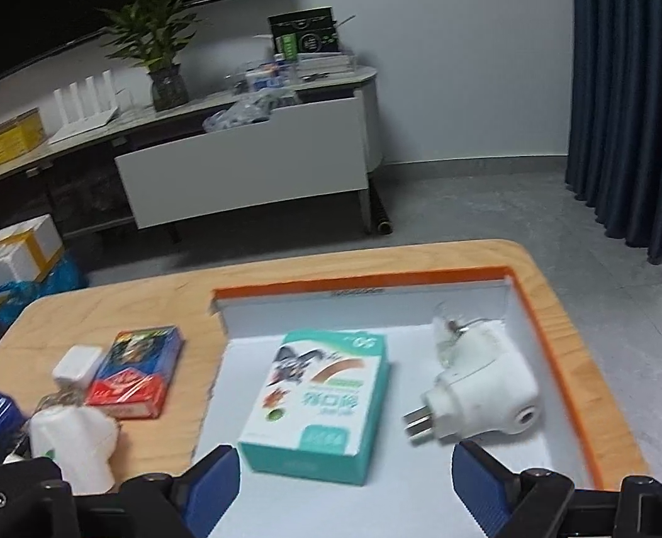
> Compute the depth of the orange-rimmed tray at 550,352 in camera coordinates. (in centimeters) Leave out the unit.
25.2
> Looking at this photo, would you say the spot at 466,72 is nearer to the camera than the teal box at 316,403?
no
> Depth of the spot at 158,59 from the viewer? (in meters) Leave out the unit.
1.143
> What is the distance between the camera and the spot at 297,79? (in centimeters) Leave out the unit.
118.7
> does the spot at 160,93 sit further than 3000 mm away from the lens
no
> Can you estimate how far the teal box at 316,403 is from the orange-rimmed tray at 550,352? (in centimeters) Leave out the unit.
14.2
